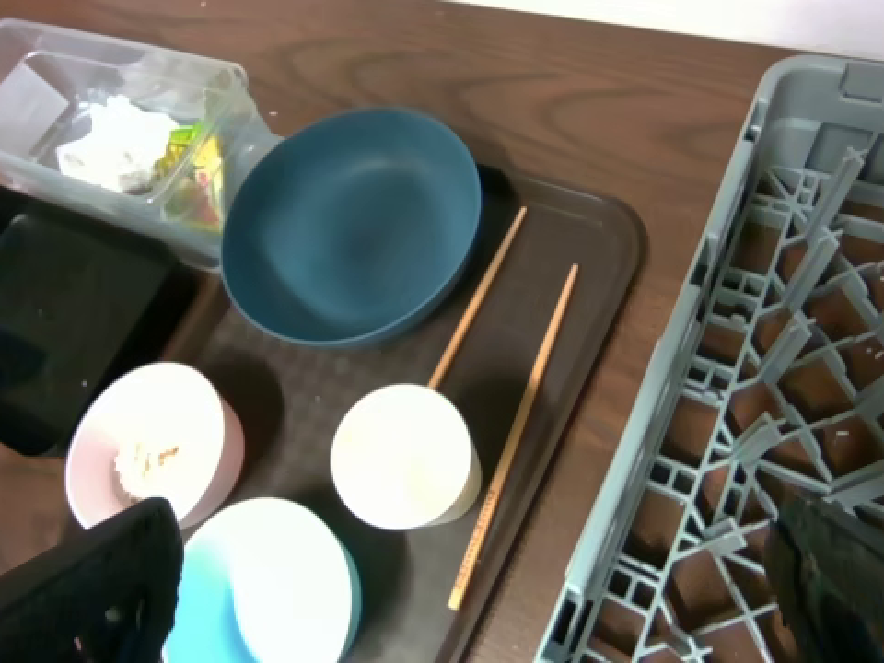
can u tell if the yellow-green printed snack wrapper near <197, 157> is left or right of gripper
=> left
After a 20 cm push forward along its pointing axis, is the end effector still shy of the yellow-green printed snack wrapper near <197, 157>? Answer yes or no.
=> Yes
